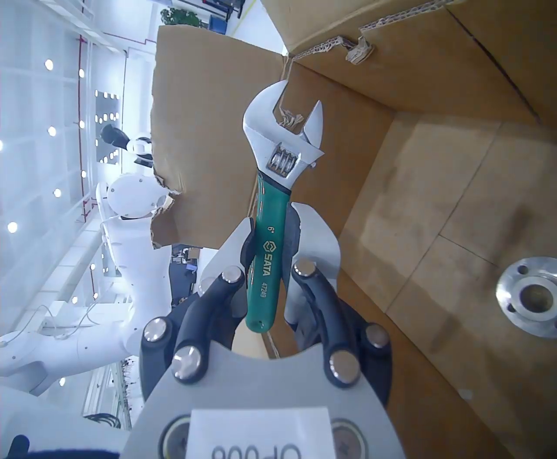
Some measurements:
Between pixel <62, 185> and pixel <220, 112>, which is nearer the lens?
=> Should be pixel <220, 112>.
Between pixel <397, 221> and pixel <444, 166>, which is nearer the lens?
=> Should be pixel <444, 166>.
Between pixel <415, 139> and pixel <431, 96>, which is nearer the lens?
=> Should be pixel <431, 96>.
